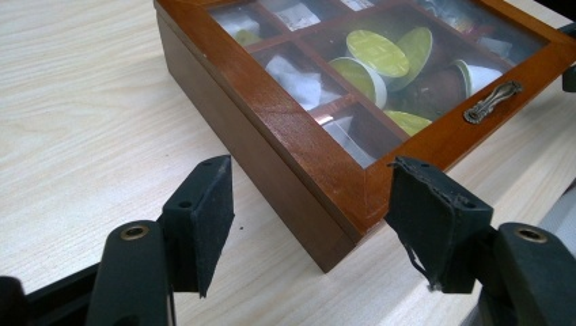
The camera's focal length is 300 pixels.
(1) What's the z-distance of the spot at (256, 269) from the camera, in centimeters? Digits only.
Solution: 16.0
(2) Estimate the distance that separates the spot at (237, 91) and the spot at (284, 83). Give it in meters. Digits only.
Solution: 0.033
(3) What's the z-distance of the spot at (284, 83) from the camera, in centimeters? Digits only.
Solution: 17.1
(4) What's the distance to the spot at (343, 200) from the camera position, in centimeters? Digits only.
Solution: 12.4
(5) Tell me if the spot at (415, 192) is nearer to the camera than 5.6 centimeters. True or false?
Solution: false
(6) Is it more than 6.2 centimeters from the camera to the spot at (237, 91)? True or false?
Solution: true
